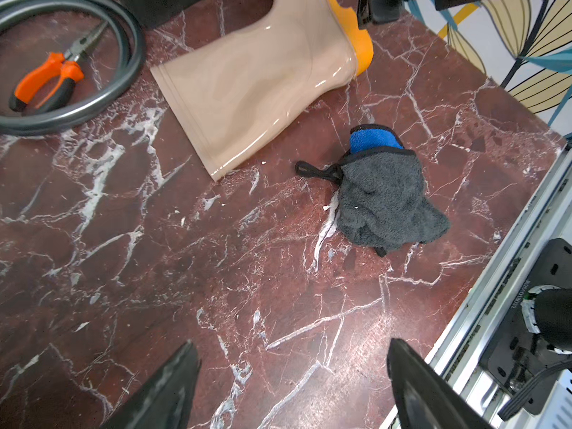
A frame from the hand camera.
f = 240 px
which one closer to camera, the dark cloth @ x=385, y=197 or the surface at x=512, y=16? The dark cloth @ x=385, y=197
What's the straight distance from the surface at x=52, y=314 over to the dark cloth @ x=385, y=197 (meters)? Approximately 0.375 metres
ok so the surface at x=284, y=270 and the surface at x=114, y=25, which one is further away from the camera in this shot The surface at x=114, y=25
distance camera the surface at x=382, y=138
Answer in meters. Approximately 0.272 metres
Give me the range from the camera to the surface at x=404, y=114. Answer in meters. Approximately 0.358 metres
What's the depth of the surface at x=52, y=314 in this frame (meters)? Approximately 0.266 metres
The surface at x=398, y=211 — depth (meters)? Approximately 0.246 metres
